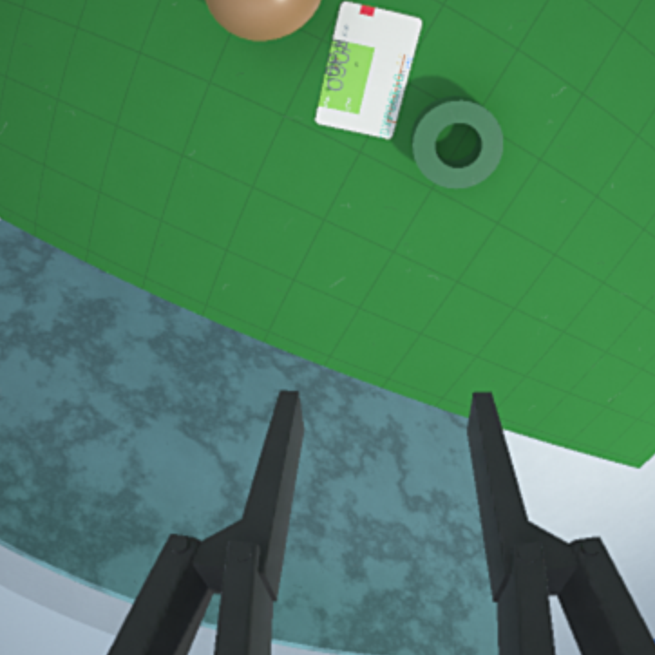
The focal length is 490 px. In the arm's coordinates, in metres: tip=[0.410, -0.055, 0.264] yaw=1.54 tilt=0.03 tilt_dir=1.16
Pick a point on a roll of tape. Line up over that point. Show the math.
Roll of tape: pixel (458, 167)
Spot straight below the gripper: (378, 172)
Offset right in the image ≈ 0.055 m
Offset up in the image ≈ 0.011 m
Image right, in the arm's axes = (cos(yaw), sin(yaw)) = (cos(1.54), sin(1.54)) = (0.031, 1.000)
Image up, in the arm's axes = (-sin(yaw), cos(yaw)) = (-1.000, 0.031)
Move = offset right · image right + offset up · image up = 0.055 · (0.031, 1.000) + 0.011 · (-1.000, 0.031) = (-0.009, 0.055) m
Goal = tip + move = (0.410, -0.055) + (-0.009, 0.055) = (0.401, 0.000) m
Length of the move = √((-0.009)² + 0.055²) = 0.056 m
Already lined up (within 0.02 m)? 0.056 ≥ 0.02, so no
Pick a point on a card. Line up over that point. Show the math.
Card: pixel (368, 69)
Spot straight below the gripper: (378, 172)
Offset right in the image ≈ -0.006 m
Offset up in the image ≈ 0.075 m
Image right, in the arm's axes = (cos(yaw), sin(yaw)) = (cos(1.54), sin(1.54)) = (0.031, 1.000)
Image up, in the arm's axes = (-sin(yaw), cos(yaw)) = (-1.000, 0.031)
Move = offset right · image right + offset up · image up = -0.006 · (0.031, 1.000) + 0.075 · (-1.000, 0.031) = (-0.075, -0.004) m
Goal = tip + move = (0.410, -0.055) + (-0.075, -0.004) = (0.335, -0.059) m
Length of the move = √((-0.075)² + (-0.004)²) = 0.075 m
Already lined up (within 0.02 m)? 0.075 ≥ 0.02, so no
